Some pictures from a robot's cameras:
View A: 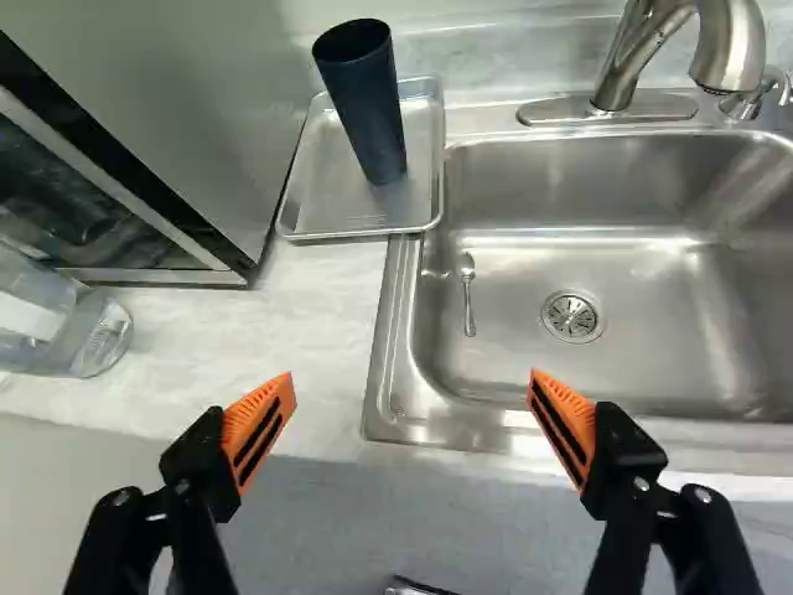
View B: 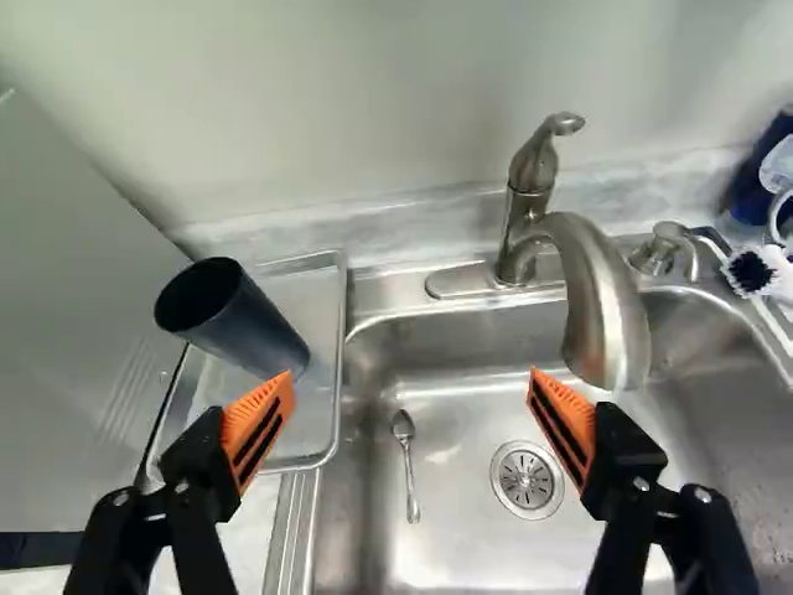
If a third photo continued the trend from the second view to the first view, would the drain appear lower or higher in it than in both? higher
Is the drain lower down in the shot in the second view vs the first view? yes
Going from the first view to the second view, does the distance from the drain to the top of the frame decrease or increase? increase
